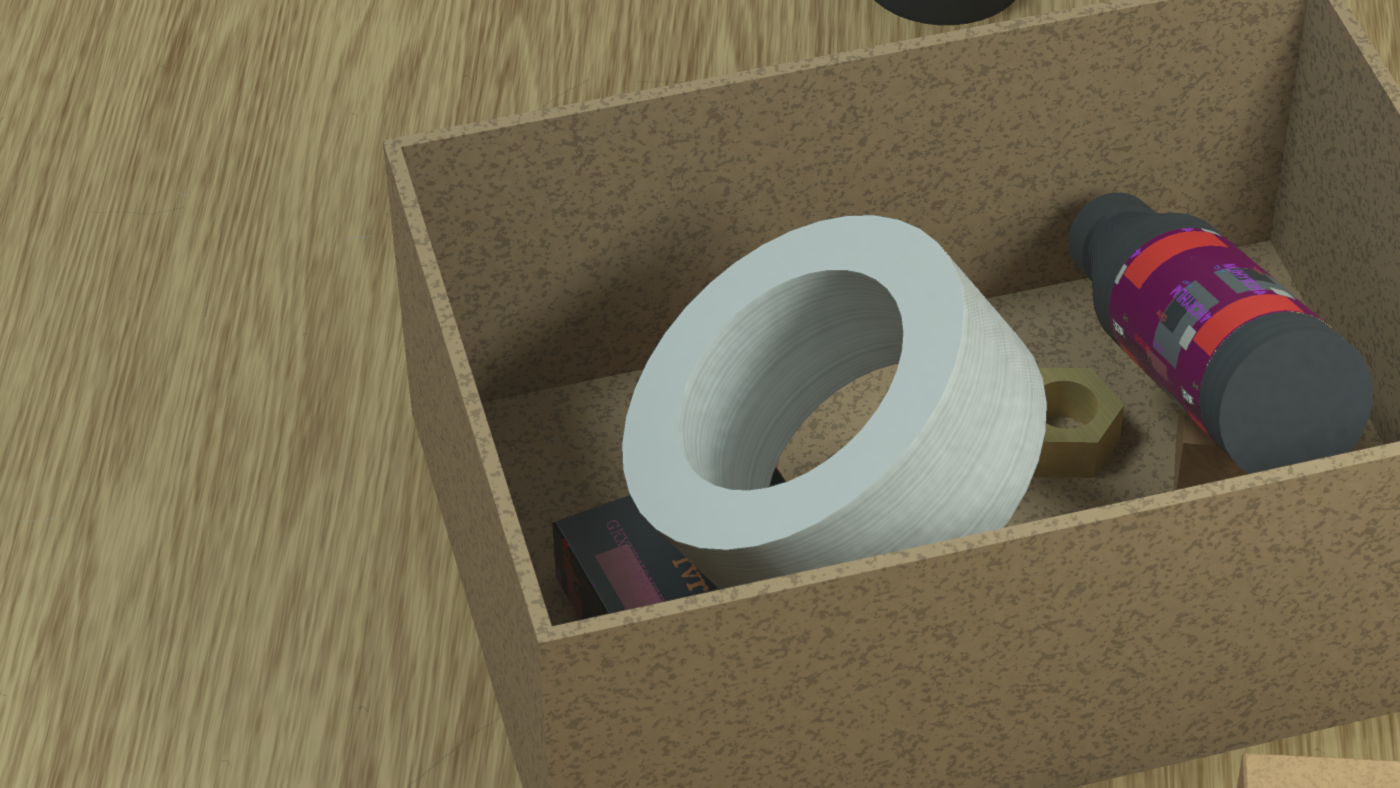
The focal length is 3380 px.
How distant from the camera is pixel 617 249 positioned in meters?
1.06

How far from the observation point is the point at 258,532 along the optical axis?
1.06m

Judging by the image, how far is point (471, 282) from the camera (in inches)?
41.54

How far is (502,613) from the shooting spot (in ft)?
3.11

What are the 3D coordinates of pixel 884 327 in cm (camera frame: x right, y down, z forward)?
(5.5, -2.0, 100.1)

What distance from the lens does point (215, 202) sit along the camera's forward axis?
3.822 ft

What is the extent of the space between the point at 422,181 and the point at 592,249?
67mm

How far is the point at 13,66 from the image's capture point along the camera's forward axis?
47.81 inches

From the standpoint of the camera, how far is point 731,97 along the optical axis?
40.49 inches

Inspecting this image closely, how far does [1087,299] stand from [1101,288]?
0.09 m

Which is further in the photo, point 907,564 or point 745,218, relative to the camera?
point 745,218

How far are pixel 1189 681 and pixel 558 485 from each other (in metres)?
0.22

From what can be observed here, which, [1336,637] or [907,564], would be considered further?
[1336,637]

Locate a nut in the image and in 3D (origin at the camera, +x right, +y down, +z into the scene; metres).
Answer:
(1086, 408), at (0.123, 0.005, 1.080)

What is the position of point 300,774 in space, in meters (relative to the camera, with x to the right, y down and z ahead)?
(-0.118, 0.112, 0.998)

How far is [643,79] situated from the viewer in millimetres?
1206

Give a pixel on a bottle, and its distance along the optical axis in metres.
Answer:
[1221, 335], 0.966 metres

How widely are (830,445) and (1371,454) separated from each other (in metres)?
0.21

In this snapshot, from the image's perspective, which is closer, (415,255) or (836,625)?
(836,625)
